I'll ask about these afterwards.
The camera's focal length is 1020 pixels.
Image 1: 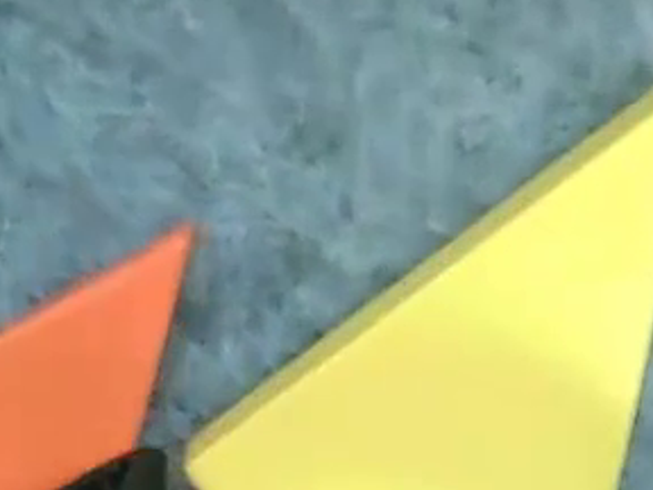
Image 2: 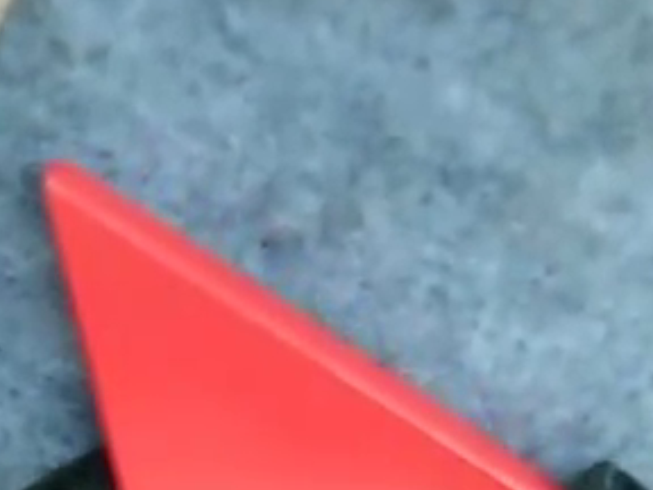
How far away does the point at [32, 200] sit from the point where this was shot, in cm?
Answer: roughly 10.2cm
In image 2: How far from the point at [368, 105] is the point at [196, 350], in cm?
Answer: roughly 2.9cm
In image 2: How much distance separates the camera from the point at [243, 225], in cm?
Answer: roughly 10.5cm
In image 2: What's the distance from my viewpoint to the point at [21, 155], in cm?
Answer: roughly 10.1cm
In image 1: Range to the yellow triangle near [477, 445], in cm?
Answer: roughly 11.6cm
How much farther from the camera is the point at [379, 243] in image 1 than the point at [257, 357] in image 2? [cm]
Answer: 2.0cm
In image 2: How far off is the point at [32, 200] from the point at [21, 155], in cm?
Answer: roughly 0.5cm
